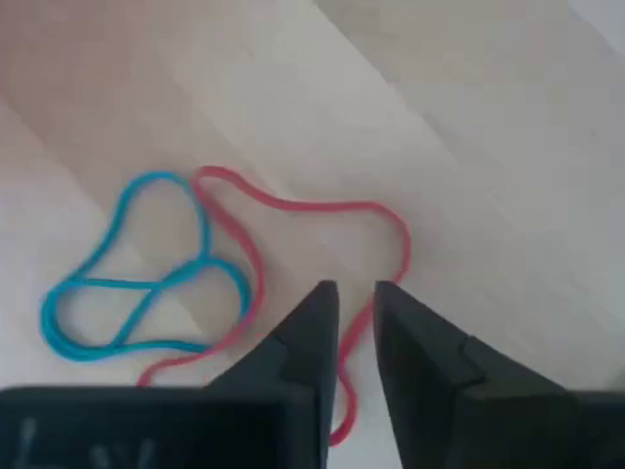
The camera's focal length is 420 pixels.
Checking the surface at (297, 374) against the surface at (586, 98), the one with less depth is the surface at (297, 374).
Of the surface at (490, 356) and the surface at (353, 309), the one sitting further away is the surface at (353, 309).
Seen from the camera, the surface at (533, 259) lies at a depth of 12.0 cm.
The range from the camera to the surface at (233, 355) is 13.5 cm.
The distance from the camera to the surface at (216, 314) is 13.5 cm.
